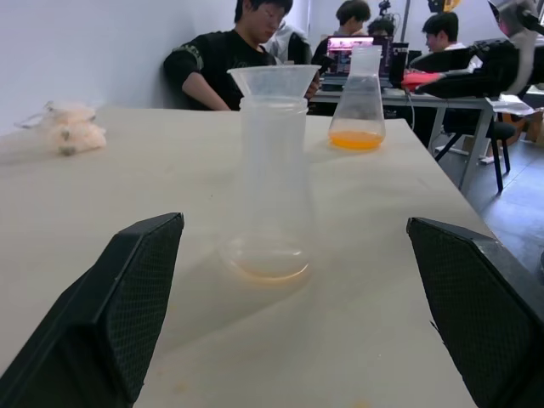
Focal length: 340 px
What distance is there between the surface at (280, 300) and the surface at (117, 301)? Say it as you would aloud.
Eighteen centimetres
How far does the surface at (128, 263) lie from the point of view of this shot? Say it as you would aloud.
Seven centimetres
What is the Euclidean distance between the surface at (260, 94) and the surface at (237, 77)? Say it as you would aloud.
Two centimetres
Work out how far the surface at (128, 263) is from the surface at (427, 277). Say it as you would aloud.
Eight centimetres
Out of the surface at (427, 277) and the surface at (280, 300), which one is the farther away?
The surface at (280, 300)
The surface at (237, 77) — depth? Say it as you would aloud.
Twenty-one centimetres
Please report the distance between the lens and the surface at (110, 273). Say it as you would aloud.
Six centimetres
